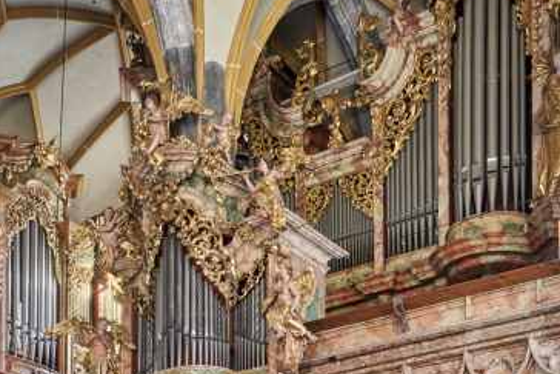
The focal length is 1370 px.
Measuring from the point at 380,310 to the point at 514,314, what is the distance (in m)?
1.30

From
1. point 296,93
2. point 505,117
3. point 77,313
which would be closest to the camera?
point 505,117

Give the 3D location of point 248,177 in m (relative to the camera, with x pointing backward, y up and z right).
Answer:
(-11.84, 0.08, -0.27)

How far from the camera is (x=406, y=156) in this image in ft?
42.3

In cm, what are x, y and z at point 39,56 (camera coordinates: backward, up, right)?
(-1733, 165, -304)

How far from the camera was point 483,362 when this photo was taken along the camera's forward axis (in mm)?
10206

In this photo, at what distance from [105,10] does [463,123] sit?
5.55 m

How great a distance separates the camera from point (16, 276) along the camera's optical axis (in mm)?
16731

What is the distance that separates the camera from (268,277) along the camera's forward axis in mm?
11305

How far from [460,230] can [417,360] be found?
156 centimetres

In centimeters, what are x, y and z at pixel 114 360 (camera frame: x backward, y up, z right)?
(-1195, -152, -144)

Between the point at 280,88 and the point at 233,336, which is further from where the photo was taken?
the point at 280,88

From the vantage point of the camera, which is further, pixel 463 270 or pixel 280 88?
pixel 280 88

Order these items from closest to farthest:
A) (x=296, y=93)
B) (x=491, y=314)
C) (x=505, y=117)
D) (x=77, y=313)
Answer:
(x=491, y=314), (x=505, y=117), (x=296, y=93), (x=77, y=313)

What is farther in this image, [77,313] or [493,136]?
[77,313]

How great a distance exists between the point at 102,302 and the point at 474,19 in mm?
7052

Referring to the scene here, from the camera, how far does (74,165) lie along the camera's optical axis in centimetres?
1837

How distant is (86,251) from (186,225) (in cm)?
625

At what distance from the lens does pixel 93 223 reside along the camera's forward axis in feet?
41.4

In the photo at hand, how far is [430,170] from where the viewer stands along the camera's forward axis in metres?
12.6

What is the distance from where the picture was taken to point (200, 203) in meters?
11.7

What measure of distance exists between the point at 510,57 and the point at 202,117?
112 inches

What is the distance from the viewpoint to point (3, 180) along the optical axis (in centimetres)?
1703
